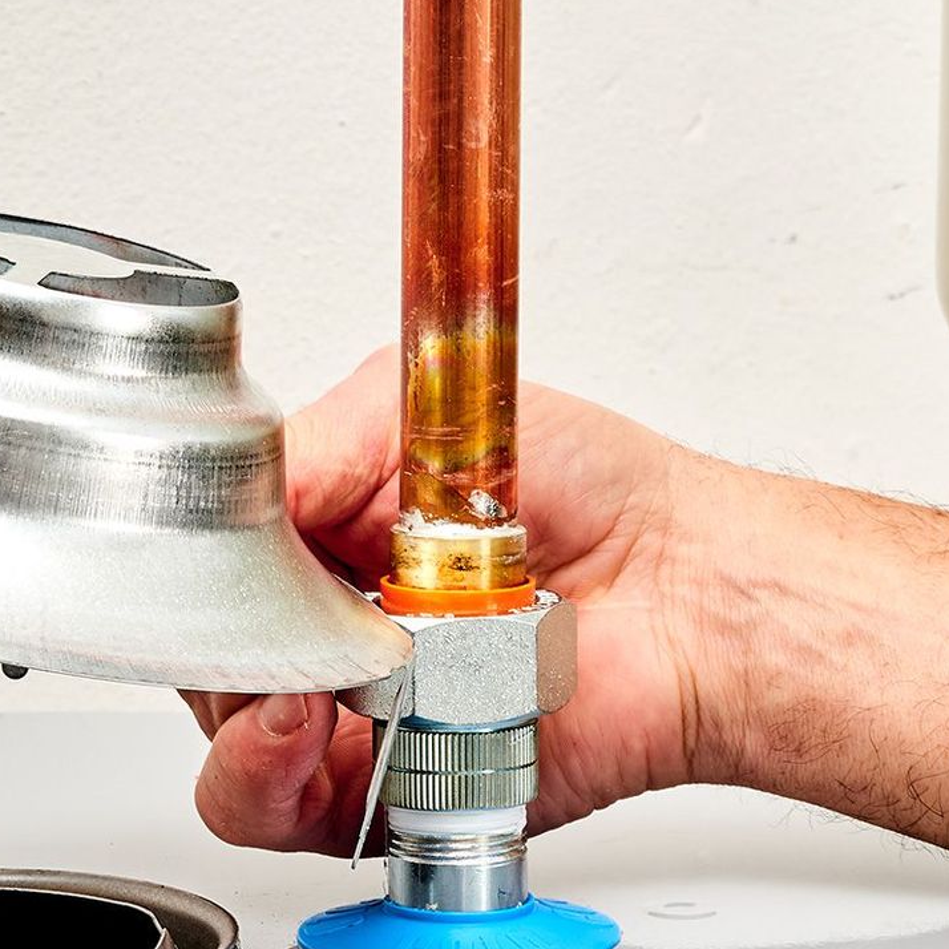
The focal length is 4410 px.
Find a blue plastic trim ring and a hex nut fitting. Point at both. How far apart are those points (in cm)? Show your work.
Blue plastic trim ring: at (460, 939), depth ≈ 87.4 cm
Hex nut fitting: at (480, 669), depth ≈ 85.2 cm
Gap in the image plane ≈ 5.4 cm
Depth gap = 87.4 - 85.2 = 2.2 cm
Distance = √(gap in the image plane² + depth gap²) = √(5.4² + 2.2²) = 5.8 cm
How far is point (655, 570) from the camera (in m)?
1.002
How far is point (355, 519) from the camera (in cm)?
97.8
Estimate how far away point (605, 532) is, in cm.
101.0
